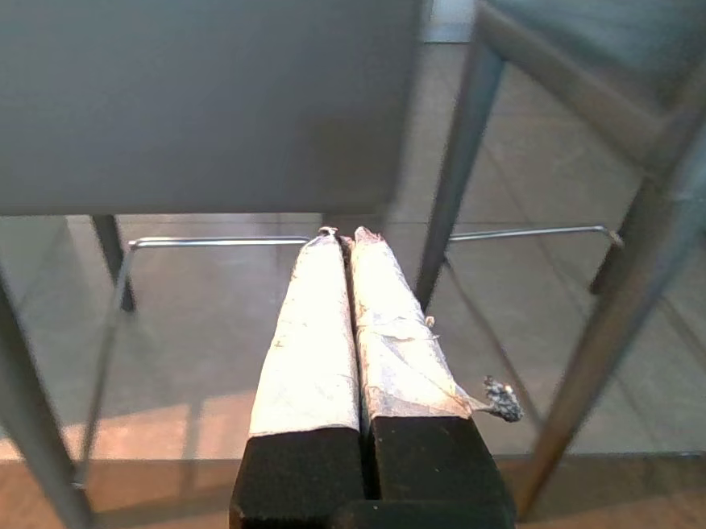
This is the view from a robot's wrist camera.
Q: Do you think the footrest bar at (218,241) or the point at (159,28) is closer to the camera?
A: Comparing how far the footrest bar at (218,241) and the point at (159,28) are from the camera, the nearer is the point at (159,28).
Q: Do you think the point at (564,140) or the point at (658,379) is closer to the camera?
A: Comparing how far the point at (564,140) and the point at (658,379) are from the camera, the nearer is the point at (658,379).
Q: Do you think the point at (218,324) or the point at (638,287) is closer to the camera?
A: Comparing how far the point at (218,324) and the point at (638,287) are from the camera, the nearer is the point at (638,287).
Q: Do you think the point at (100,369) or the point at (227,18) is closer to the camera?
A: Comparing how far the point at (100,369) and the point at (227,18) are from the camera, the nearer is the point at (227,18).
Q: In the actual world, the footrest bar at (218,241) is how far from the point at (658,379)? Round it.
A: The real-world distance between the footrest bar at (218,241) and the point at (658,379) is approximately 91 cm.
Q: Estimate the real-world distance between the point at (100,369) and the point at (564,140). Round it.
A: Measured in 3D, the distance from the point at (100,369) to the point at (564,140) is 146 cm.
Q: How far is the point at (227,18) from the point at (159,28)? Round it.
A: The straight-line distance between the point at (227,18) and the point at (159,28) is 4 cm.
